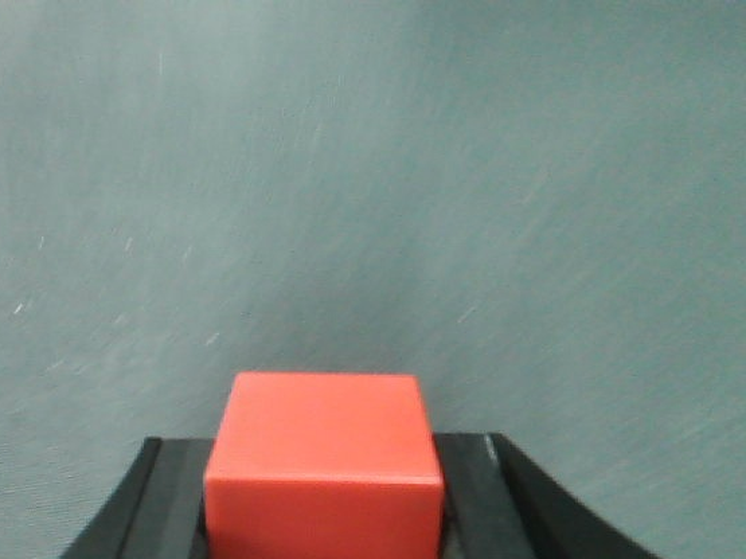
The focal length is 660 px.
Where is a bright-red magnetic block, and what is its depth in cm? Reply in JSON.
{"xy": [324, 497], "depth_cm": 9.4}
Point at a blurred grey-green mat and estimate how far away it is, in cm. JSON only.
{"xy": [316, 188], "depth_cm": 33.5}
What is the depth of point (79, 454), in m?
0.296
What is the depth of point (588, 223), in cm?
31.0
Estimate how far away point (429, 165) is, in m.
0.333
